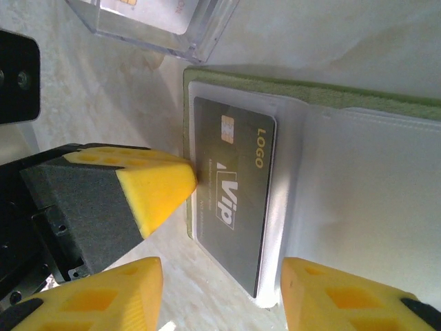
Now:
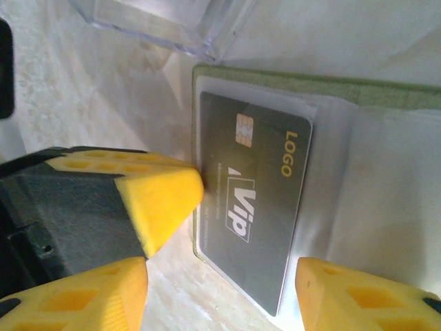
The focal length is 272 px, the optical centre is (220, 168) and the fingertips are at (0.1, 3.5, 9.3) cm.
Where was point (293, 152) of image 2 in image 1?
[263, 146]
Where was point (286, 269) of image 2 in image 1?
[262, 252]
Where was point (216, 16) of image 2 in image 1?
[200, 24]
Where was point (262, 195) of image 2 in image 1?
[242, 185]
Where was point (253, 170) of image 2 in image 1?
[235, 164]
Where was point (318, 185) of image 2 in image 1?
[282, 175]
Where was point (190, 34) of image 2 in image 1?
[179, 39]
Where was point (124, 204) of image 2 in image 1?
[124, 192]
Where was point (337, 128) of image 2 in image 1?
[293, 124]
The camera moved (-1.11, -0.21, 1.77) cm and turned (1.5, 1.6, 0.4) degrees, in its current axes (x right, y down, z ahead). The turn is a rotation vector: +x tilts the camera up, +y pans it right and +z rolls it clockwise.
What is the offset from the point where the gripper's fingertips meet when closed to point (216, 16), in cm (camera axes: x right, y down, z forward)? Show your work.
In image 1: (200, 24)
Lens distortion: small
Without the rotation = (200, 24) rotated by (-1.5, -1.6, -0.4) degrees = (192, 33)
Disparity in x = 192 - 216 = -24 px
Pixels from centre = 192 - 220 = -28 px
Depth = (focal length * move right - pixels from centre * move ahead) / disparity = (272 * (-1.11) - (-28) * 1.77) / (-24) = (-301.92 - (-49.56)) / (-24) = -252.36 / (-24) = 10.5 cm
Right of the camera = (x - centre x) * depth / focal length = (216 - 220) * 10.5 / 272 = -0.2 cm
Down from the camera = (y - centre y) * depth / focal length = (16 - 168) * 10.5 / 272 = -5.9 cm
Offset = (right, down, depth) - fingertips = (-0.2, -5.9, 10.5) - (0.1, 3.5, 9.3) = (-0.3, -9.4, 1.2) cm
Is that point where the fingertips would close? no
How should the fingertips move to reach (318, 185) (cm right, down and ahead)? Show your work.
In image 1: (282, 175)
Lens distortion: small
Without the rotation = (282, 175) rotated by (-1.5, -1.6, -0.4) degrees = (274, 182)
Disparity in x = 274 - 318 = -44 px
Pixels from centre = 274 - 220 = 54 px
Depth = (focal length * move right - pixels from centre * move ahead) / disparity = (272 * (-1.11) - 54 * 1.77) / (-44) = (-301.92 - 95.58) / (-44) = -397.5 / (-44) = 9.0 cm
Right of the camera = (x - centre x) * depth / focal length = (318 - 220) * 9.0 / 272 = 3.2 cm
Down from the camera = (y - centre y) * depth / focal length = (185 - 168) * 9.0 / 272 = 0.6 cm
Offset = (right, down, depth) - fingertips = (3.2, 0.6, 9.0) - (0.1, 3.5, 9.3) = (3.1, -2.9, -0.3) cm
Is that point where the fingertips would close? no
